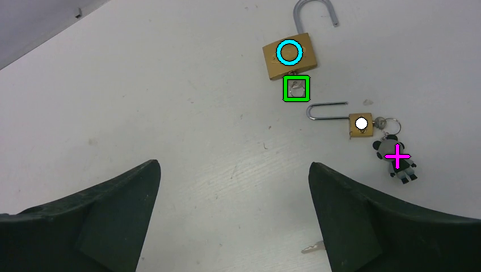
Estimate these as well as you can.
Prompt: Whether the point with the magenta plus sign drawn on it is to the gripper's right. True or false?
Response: True

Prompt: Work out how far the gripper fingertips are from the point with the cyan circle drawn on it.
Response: About 24.8 cm

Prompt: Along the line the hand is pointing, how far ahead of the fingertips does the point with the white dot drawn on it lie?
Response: About 12.8 cm

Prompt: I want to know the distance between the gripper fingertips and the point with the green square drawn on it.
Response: About 23.4 cm

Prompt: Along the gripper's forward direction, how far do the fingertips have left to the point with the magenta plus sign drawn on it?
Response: About 8.5 cm

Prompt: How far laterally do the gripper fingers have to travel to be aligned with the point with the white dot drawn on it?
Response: 15.7 cm to the right

